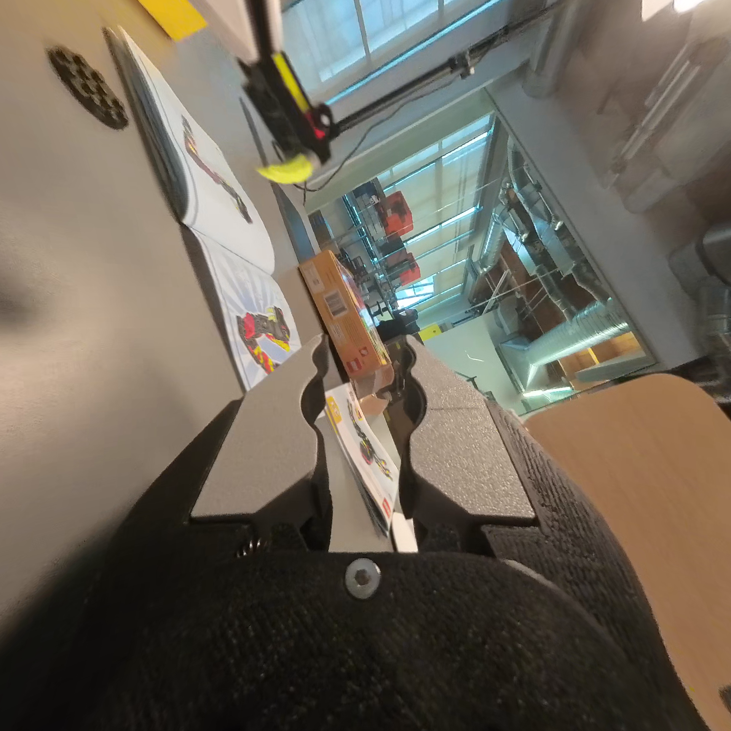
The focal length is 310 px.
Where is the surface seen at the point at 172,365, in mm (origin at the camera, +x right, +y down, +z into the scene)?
(-80, 0, 127)

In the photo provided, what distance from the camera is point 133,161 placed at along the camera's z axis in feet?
0.523

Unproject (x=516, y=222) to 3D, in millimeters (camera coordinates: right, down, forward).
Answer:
(1964, -1865, 3990)

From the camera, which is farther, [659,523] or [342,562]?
[659,523]

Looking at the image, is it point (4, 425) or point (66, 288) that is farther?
point (66, 288)

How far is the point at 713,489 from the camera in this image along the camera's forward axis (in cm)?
30.6

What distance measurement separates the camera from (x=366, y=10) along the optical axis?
7.754 ft

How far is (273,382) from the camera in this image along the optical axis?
0.334ft

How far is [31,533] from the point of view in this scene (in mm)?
69

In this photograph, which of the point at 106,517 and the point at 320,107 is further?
the point at 320,107

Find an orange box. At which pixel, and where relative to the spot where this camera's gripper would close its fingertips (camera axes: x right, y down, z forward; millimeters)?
(344, 312), offset (-25, -51, 221)

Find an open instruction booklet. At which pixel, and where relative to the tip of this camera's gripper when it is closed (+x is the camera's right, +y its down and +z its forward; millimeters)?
[221, 205], offset (-96, -94, 53)

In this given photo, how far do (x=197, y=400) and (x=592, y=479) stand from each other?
36.9cm

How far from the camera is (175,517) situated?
0.207ft

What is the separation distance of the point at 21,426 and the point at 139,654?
67 mm

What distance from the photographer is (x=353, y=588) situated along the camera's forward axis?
0.051 m

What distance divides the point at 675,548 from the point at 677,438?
0.111m

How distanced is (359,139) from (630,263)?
2.577 m

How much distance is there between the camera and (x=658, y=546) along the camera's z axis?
0.947ft
